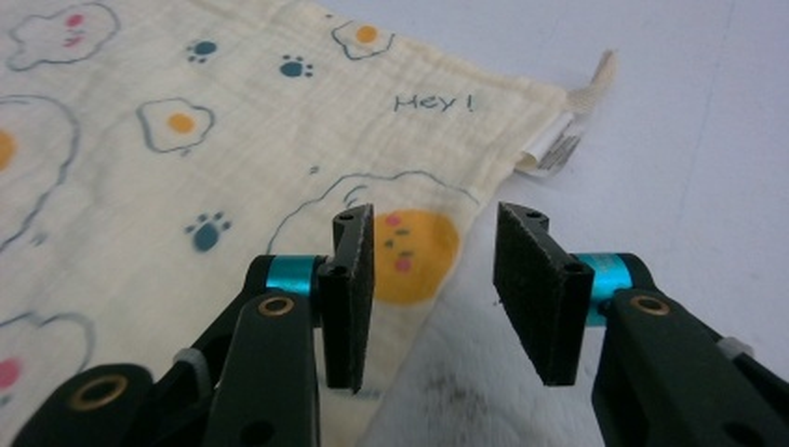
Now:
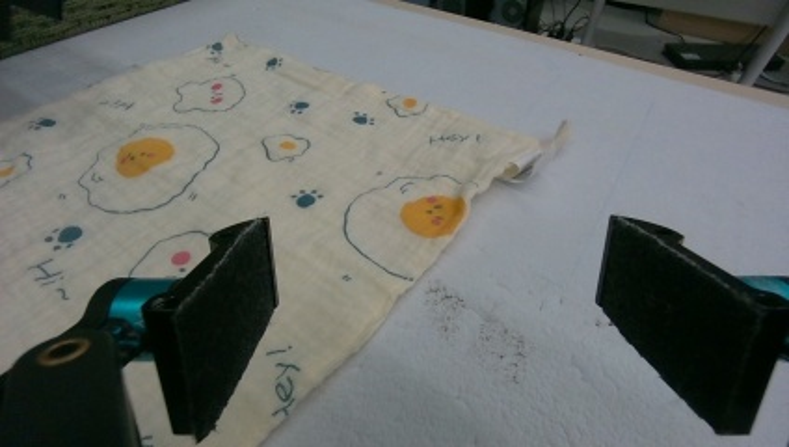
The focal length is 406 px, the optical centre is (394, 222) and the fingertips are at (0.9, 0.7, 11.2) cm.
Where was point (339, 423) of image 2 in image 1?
out of view
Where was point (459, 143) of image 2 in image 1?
[440, 112]
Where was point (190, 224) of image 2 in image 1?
[26, 298]
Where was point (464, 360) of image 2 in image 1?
out of view
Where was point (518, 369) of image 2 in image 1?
out of view
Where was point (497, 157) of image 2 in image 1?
[502, 142]
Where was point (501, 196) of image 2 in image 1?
[513, 197]
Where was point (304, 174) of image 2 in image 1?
[204, 179]
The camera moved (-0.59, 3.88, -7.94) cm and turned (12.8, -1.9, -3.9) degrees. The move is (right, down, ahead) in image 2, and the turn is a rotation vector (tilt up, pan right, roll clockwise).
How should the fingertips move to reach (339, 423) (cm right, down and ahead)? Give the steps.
Match in image 1: out of view, so can't triangulate
Depth by eye ≈ 14.1 cm
Right of the camera = (x - centre x) · depth / focal length = (339 - 394) · 14.1 / 406 = -1.9 cm
Down from the camera = (y - centre y) · depth / focal length = (423 - 222) · 14.1 / 406 = 7.0 cm
From the fingertips = (right, down, depth) - fingertips = (-1.9, 7.0, 14.1) - (0.9, 0.7, 11.2) = (-2.8, 6.3, 2.9) cm
Is that point where the fingertips would close? no
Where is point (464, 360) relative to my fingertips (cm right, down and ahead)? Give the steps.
Match in image 1: out of view, so can't triangulate
Depth by eye ≈ 15.7 cm
Right of the camera = (x - centre x) · depth / focal length = (464 - 394) · 15.7 / 406 = 2.7 cm
Down from the camera = (y - centre y) · depth / focal length = (360 - 222) · 15.7 / 406 = 5.3 cm
From the fingertips = (right, down, depth) - fingertips = (2.7, 5.3, 15.7) - (0.9, 0.7, 11.2) = (1.8, 4.6, 4.5) cm
Is that point where the fingertips would close? no
